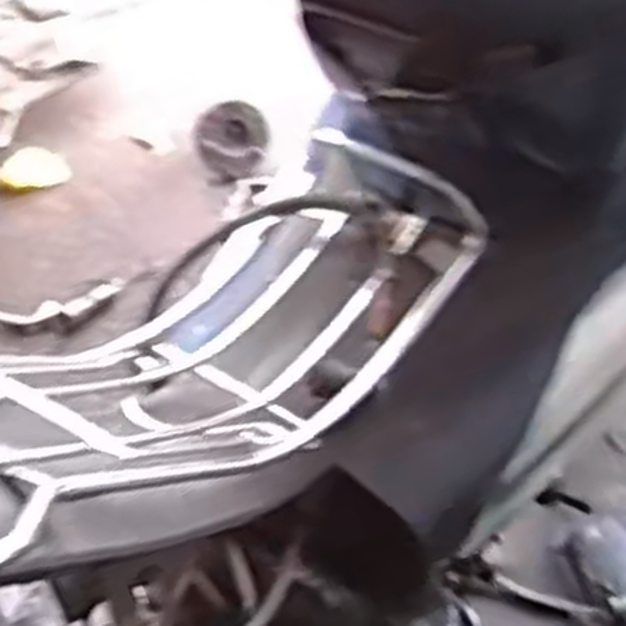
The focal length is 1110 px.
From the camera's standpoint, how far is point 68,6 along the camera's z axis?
1.992m

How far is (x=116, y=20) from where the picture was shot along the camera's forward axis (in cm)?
172.6

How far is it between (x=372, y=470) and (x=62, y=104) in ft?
4.207

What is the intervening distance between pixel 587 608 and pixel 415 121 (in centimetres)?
65.5

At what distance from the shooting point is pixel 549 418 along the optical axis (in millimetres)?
677

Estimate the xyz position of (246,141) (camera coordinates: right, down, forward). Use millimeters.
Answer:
(-98, -246, 1632)

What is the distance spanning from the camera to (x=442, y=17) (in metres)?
0.524

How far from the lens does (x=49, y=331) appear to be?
1383mm

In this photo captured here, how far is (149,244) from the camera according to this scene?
1496 millimetres

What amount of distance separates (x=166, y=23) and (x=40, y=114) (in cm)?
24.9

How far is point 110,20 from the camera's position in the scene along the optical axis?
1.727m

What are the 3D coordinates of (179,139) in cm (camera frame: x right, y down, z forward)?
(-20.2, -25.7, 167.8)

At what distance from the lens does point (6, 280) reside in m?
1.407

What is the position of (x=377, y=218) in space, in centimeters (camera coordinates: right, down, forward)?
(3.6, -5.4, 66.3)

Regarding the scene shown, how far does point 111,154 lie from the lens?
1.714 meters

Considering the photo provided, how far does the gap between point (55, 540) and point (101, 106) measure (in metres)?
1.403
